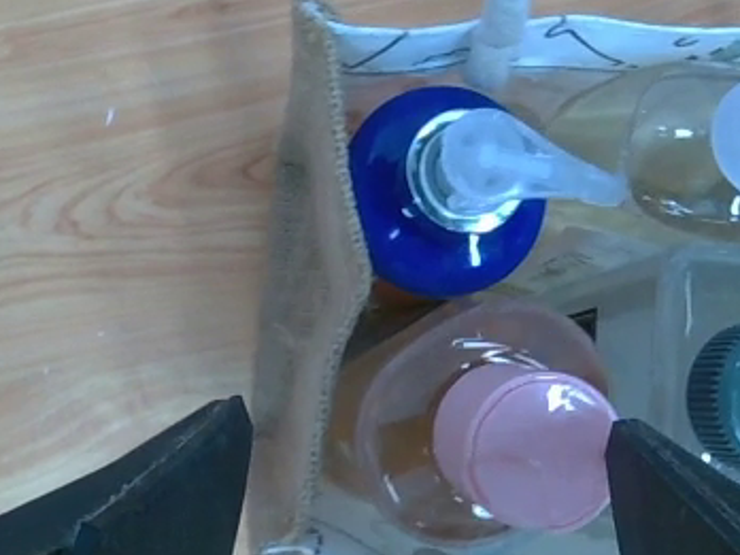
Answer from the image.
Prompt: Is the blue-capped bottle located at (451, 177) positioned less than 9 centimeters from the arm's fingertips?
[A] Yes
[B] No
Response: A

